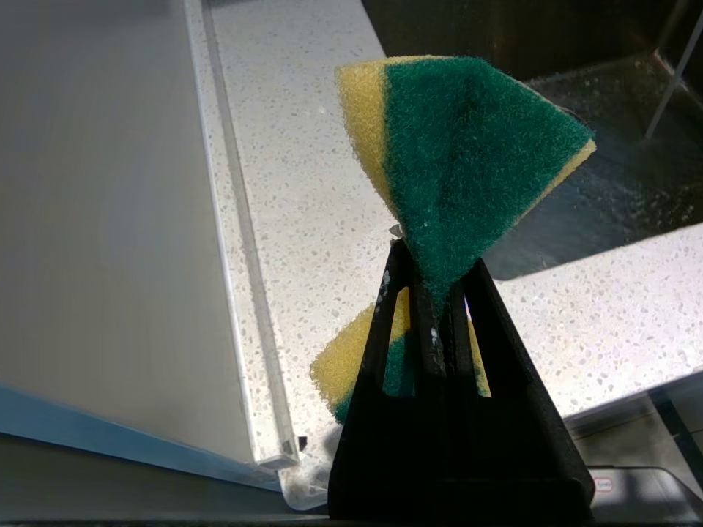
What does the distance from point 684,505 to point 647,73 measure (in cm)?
71.8

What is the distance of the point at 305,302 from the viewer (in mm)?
336

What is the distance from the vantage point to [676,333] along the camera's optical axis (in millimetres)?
296

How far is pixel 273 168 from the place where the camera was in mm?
394

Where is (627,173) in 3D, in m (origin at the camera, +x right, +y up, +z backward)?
(0.377, 0.124, -0.621)

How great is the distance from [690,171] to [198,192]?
639 mm

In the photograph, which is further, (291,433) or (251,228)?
(251,228)

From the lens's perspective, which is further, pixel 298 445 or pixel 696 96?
pixel 696 96

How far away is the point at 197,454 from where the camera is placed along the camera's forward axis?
190 mm

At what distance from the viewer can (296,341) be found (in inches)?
12.74

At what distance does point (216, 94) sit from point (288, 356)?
224 millimetres

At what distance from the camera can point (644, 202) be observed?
1.957 feet

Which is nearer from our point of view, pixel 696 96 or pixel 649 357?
pixel 649 357

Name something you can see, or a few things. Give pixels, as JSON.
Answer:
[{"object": "sponge", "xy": [462, 153]}]

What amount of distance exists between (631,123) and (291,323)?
1.981 ft

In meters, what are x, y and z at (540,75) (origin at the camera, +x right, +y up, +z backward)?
(0.281, 0.281, -0.688)

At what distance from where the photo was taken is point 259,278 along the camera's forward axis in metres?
0.341

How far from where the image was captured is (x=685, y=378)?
0.283 metres
